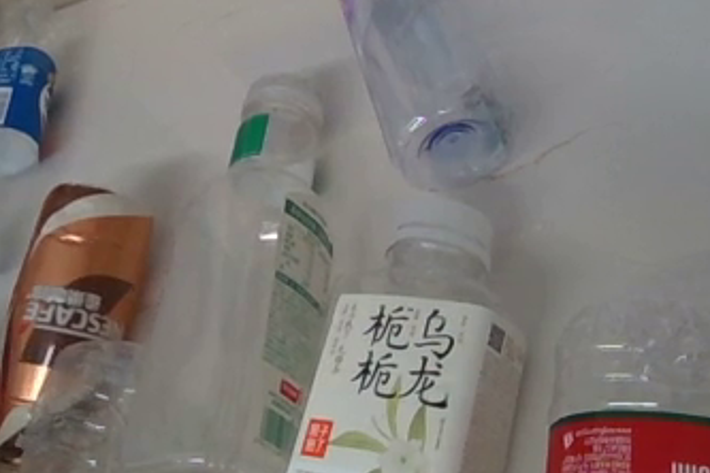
- If the white-labelled bottle at (x=231, y=335) and the brown bottle at (x=79, y=278) were swept rightward together in the camera's view, which of the white-labelled bottle at (x=231, y=335) or the brown bottle at (x=79, y=278) would be at the back, liable to be bumped from behind?
= the brown bottle
- If a robot used the brown bottle at (x=79, y=278)'s position as its estimate of where the white-labelled bottle at (x=231, y=335) is, which way would that estimate be off in the image, left or right?
= left
